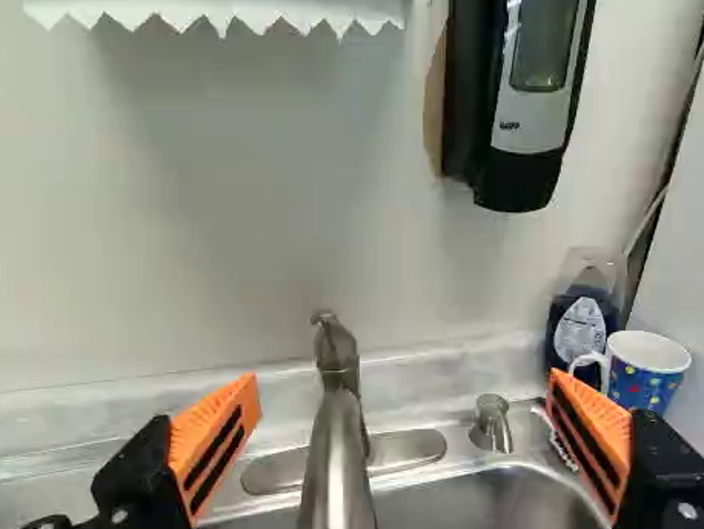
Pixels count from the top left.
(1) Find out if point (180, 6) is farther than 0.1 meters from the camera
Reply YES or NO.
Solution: YES
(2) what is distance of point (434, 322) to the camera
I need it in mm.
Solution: Point (434, 322) sits about 528 millimeters away.
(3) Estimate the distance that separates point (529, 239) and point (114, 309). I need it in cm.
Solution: 53.9 centimeters or so.
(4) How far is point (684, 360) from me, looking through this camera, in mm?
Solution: Estimated at 374 millimeters.
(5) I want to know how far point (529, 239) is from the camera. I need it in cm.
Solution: Depth: 49.1 centimeters.
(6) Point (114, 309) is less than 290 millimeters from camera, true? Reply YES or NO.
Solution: NO
